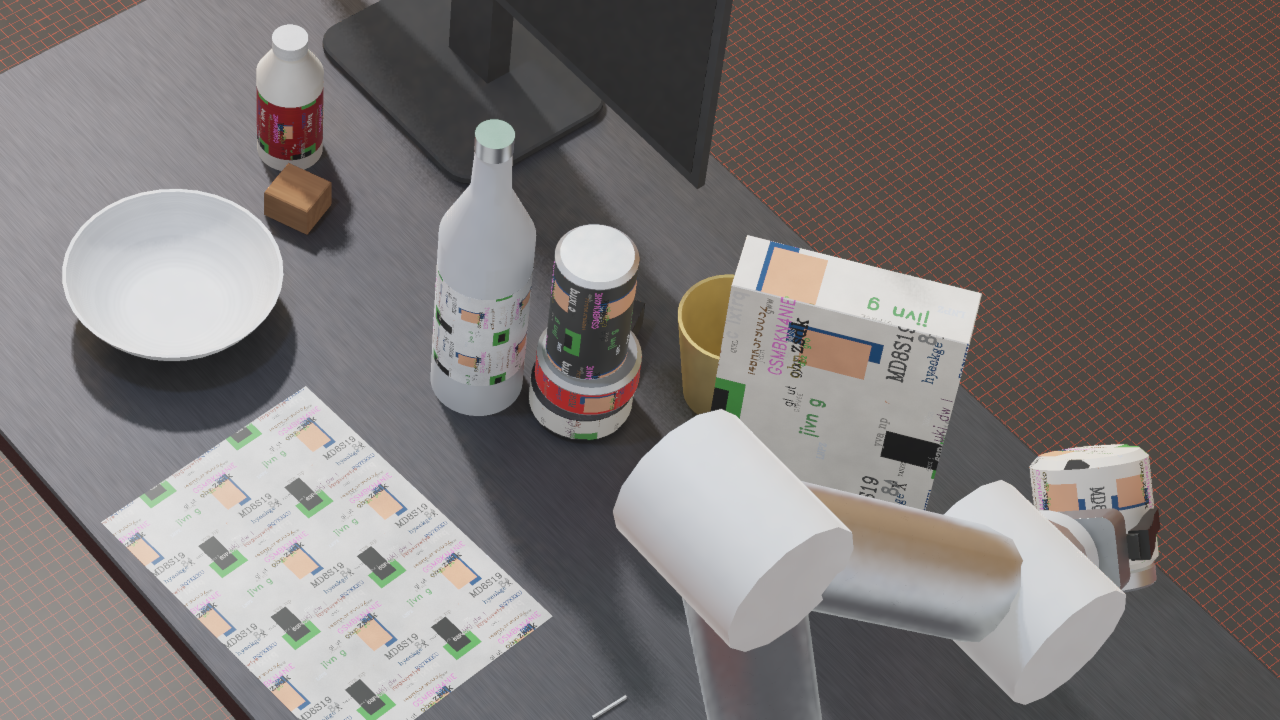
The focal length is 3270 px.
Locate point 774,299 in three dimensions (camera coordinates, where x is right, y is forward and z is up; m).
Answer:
(0.099, 2.405, 0.045)

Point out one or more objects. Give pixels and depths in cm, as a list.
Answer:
- bowl (172, 274): 272.9 cm
- block (297, 198): 275.7 cm

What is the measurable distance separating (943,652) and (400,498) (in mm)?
448

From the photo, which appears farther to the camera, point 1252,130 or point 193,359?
point 1252,130

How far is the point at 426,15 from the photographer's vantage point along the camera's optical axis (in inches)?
115.36

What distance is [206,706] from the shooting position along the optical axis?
10.652 ft

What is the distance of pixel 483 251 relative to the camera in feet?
8.255

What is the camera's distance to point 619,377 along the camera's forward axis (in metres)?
2.618

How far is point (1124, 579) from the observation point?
2.218 m

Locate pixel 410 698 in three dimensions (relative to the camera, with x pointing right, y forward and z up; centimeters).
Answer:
(-17.5, 249.7, -25.9)

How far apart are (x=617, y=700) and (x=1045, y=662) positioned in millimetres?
519

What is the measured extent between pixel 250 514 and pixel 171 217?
0.968ft

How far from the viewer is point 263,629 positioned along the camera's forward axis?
2.524 meters

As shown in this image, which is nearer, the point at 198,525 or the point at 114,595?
the point at 198,525

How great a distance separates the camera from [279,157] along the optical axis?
280.2cm

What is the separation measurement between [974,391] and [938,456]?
1090mm

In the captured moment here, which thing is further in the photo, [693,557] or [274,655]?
[274,655]

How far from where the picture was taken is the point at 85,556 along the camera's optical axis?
334.5cm
